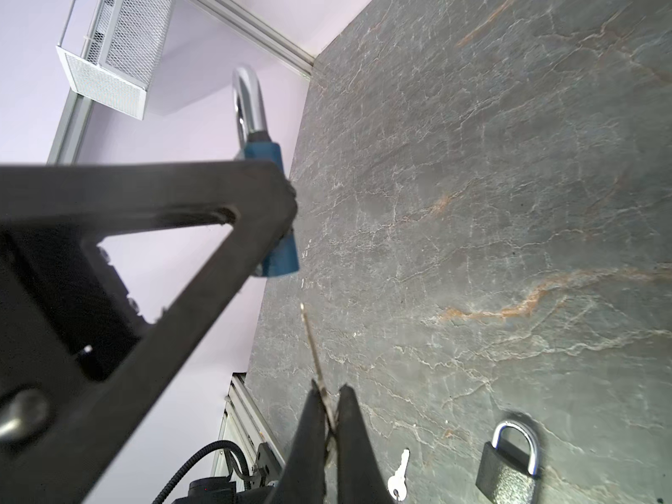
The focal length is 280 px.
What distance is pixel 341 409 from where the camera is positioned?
0.269ft

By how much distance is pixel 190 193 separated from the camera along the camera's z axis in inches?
2.44

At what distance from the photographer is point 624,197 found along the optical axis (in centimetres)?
17.4

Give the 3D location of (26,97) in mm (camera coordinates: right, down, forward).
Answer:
(-504, -234, 439)

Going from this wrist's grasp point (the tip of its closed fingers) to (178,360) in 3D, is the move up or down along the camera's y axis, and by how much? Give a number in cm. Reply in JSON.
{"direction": "up", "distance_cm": 2.6}

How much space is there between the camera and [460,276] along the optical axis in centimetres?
25.0

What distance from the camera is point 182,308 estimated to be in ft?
0.199

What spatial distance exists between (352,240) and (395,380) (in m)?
0.173

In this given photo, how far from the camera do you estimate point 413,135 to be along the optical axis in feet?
1.085

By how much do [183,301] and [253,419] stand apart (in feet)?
1.846

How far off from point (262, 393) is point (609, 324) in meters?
0.500

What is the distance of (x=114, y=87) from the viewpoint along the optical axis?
1.354 feet

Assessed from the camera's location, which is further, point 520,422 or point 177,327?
point 520,422

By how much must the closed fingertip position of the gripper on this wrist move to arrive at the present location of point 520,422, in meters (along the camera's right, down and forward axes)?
(0.124, 0.058, 0.097)

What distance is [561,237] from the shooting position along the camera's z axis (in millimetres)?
196

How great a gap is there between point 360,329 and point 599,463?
0.703ft

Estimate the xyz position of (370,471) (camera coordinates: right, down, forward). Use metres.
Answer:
(0.007, 0.045, 0.064)

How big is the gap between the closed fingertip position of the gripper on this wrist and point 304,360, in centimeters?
35.1

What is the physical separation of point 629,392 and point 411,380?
0.148 m

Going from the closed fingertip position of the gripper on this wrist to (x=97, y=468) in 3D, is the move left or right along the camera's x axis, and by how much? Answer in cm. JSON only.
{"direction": "left", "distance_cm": 4.0}

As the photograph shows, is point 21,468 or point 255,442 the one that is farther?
point 255,442

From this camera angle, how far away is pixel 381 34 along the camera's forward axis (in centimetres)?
43.3

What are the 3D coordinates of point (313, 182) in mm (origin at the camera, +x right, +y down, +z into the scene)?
(-42, -122, 521)

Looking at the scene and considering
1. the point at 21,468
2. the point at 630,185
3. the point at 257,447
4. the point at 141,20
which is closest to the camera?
the point at 21,468

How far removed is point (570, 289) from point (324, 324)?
28.3 centimetres

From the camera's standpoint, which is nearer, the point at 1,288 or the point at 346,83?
the point at 1,288

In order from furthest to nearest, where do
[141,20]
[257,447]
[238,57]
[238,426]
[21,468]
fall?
[238,57] > [238,426] > [257,447] > [141,20] > [21,468]
